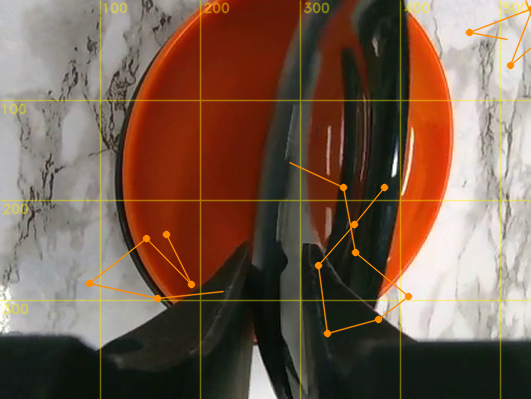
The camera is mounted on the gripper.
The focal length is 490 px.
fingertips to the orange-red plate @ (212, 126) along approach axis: 56 mm
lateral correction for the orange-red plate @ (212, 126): left
